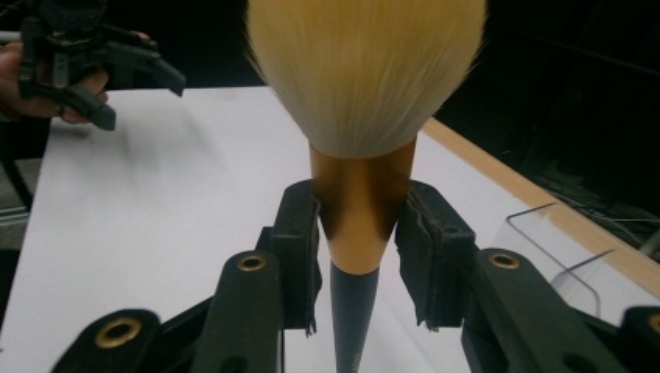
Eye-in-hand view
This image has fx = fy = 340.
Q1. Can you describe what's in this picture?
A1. A dark gripper holds a fluffy makeup brush upright over a white table, with a hand and another gripper at the upper left and a clear plastic piece on the right.

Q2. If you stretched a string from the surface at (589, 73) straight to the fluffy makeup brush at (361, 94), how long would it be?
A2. Around 1668 millimetres.

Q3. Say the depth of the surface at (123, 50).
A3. Around 345 millimetres.

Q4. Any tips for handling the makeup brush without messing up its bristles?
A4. Hold it by the handle or the metal collar with a light grip, and keep the bristles from pressing against anything.

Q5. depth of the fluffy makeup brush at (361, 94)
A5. Around 65 millimetres.

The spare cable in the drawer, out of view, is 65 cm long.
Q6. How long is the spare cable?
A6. The spare cable is 65 cm long.

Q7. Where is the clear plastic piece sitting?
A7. It's on the white tabletop, to the right of the gripper in front.

